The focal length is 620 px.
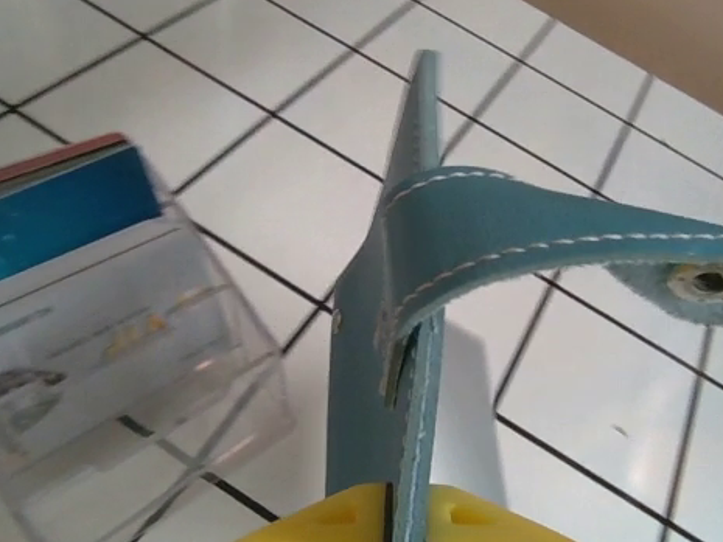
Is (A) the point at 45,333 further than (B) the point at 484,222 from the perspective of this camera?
Yes

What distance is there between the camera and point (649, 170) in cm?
45.1

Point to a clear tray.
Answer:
(103,430)

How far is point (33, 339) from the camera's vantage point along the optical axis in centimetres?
21.3

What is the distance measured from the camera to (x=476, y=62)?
1.569ft

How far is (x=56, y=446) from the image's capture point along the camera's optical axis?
22.5cm

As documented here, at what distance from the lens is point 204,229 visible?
326 millimetres

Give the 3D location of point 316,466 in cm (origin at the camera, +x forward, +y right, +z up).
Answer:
(26.5, -1.9, -8.5)

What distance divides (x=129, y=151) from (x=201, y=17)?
0.23 meters

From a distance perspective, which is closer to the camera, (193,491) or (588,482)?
(193,491)

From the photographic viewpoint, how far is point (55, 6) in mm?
399

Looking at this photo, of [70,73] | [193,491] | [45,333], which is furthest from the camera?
[70,73]

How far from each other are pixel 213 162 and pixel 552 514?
0.842 ft

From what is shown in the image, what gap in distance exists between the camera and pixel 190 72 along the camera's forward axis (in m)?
0.39

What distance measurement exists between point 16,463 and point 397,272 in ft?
0.65

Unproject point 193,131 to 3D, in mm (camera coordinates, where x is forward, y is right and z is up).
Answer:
(365, -97, 81)

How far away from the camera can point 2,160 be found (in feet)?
1.06

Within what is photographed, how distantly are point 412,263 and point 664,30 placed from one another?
0.59 metres

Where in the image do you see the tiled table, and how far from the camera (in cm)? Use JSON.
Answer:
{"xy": [678, 430], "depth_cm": 31.8}
